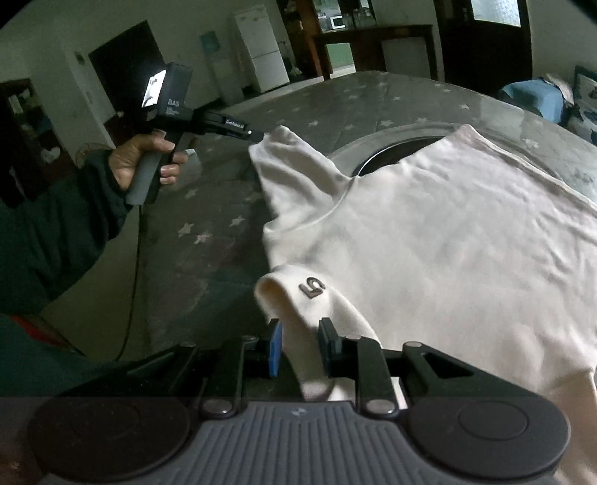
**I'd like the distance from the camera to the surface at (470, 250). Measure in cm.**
I'd say 19.6 centimetres.

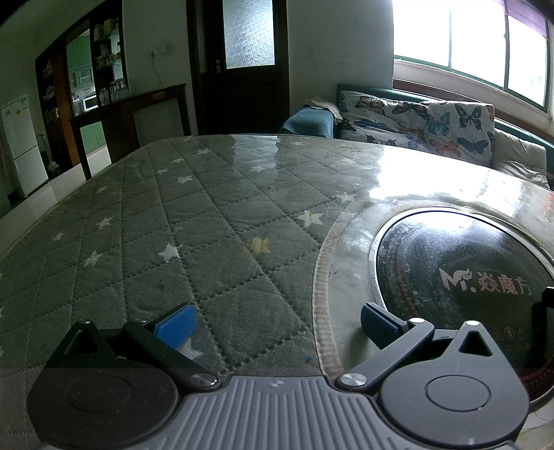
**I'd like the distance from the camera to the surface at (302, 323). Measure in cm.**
I'd say 15.4 centimetres.

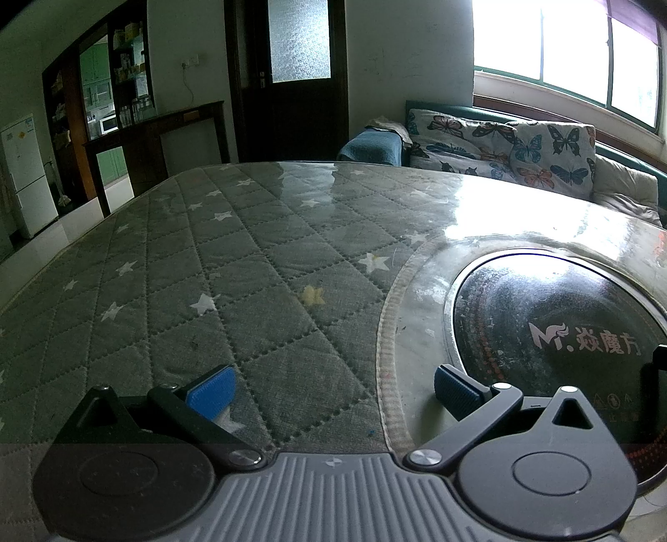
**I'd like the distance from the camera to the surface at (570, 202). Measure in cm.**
I'd say 37.7 centimetres.

